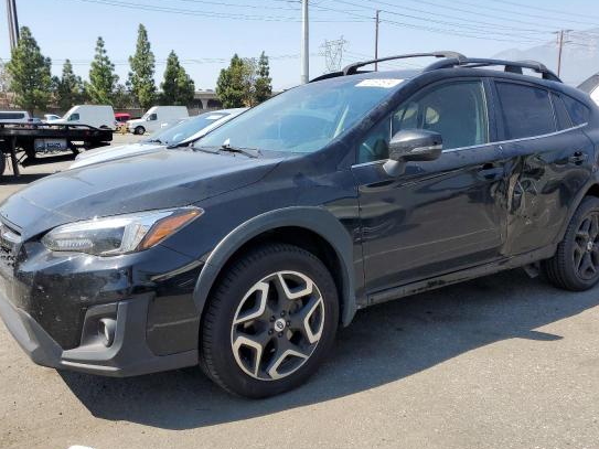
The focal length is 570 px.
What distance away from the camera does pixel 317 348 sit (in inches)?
118

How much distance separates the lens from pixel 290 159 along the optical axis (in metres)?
2.99

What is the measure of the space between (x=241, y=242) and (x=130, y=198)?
1.78 ft

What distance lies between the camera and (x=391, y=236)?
3202 mm

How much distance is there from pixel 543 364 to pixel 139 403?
2.26 m

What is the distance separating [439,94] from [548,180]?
1.13 meters

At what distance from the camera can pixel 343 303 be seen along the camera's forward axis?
10.2 feet

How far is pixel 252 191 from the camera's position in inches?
109

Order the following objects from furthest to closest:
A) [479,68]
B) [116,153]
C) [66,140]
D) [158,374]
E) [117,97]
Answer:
[117,97] → [66,140] → [116,153] → [479,68] → [158,374]

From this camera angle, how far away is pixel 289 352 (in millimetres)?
2896

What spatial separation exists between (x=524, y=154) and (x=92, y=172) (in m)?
2.80

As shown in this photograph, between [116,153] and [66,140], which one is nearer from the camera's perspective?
[116,153]

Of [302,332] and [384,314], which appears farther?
[384,314]

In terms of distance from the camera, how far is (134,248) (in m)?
2.47

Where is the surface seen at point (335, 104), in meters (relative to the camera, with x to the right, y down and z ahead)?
(0.23, -0.75, 3.58)

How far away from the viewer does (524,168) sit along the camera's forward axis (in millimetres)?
3904

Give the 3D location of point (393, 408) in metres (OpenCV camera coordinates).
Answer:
(0.46, 0.91, 2.80)

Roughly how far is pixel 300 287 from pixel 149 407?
3.18 feet

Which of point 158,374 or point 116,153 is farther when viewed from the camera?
point 116,153

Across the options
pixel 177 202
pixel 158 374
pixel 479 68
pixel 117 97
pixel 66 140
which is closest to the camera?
pixel 177 202

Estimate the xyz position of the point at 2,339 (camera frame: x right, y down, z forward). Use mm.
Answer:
(-1935, 748, 3713)

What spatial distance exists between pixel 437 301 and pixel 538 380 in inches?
51.8

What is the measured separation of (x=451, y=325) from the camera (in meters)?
3.88
